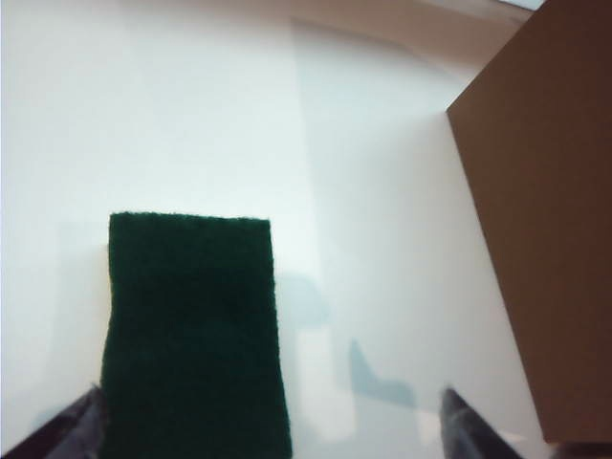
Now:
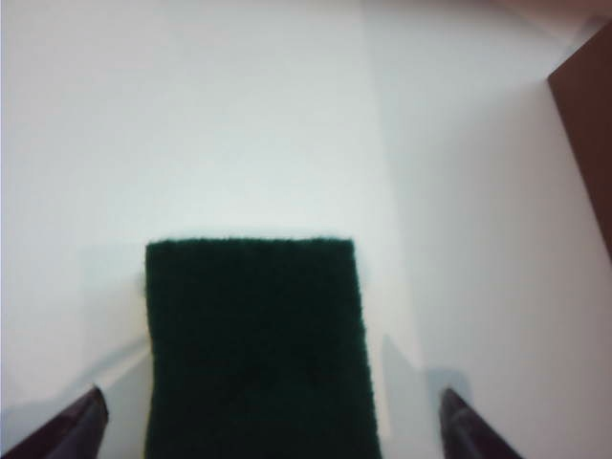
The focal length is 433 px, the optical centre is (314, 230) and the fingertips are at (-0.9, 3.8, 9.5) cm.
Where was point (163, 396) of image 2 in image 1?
[118, 323]
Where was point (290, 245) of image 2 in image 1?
[221, 221]
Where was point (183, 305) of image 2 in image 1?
[135, 256]
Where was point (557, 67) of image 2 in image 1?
[450, 102]
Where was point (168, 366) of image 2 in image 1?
[123, 302]
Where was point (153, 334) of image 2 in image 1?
[112, 278]
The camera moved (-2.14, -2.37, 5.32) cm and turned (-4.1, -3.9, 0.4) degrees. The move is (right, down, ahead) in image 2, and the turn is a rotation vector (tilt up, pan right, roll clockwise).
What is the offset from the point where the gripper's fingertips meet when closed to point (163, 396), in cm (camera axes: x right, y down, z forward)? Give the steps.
Same point in image 1: (118, 323)
Lens distortion: small
Without the rotation = (118, 323) rotated by (4.1, 3.9, -0.4) degrees = (155, 290)
Disparity in y = 290 − 396 = -106 px
Pixels from centre = 290 − 230 = 60 px
Depth = (focal length × move down − pixels from centre × move ahead) ÷ disparity = (433 × (-2.37) − 60 × 5.32) ÷ (-106) = (-1026.21 − 319.2) ÷ (-106) = -1345.41 ÷ (-106) = 12.7 cm
Right of the camera = (x − centre x) × depth ÷ focal length = (163 − 314) × 12.7 ÷ 433 = -4.4 cm
Down from the camera = (y − centre y) × depth ÷ focal length = (396 − 230) × 12.7 ÷ 433 = 4.9 cm
From the fingertips = (right, down, depth) − fingertips = (-4.4, 4.9, 12.7) − (-0.9, 3.8, 9.5) = (-3.5, 1.1, 3.2) cm
Between the fingers? no
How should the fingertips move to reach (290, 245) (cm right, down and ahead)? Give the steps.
Same point in image 1: (221, 221)
Lens distortion: small
Without the rotation = (221, 221) rotated by (4.1, 3.9, -0.4) degrees = (251, 191)
Disparity in y = 191 − 245 = -54 px
Pixels from centre = 191 − 230 = -39 px
Depth = (focal length × move down − pixels from centre × move ahead) ÷ disparity = (433 × (-2.37) − (-39) × 5.32) ÷ (-54) = (-1026.21 − (-207.48)) ÷ (-54) = -818.73 ÷ (-54) = 15.2 cm
Right of the camera = (x − centre x) × depth ÷ focal length = (290 − 314) × 15.2 ÷ 433 = -0.8 cm
Down from the camera = (y − centre y) × depth ÷ focal length = (245 − 230) × 15.2 ÷ 433 = 0.5 cm
From the fingertips = (right, down, depth) − fingertips = (-0.8, 0.5, 15.2) − (-0.9, 3.8, 9.5) = (0.1, -3.3, 5.7) cm
Between the fingers? no
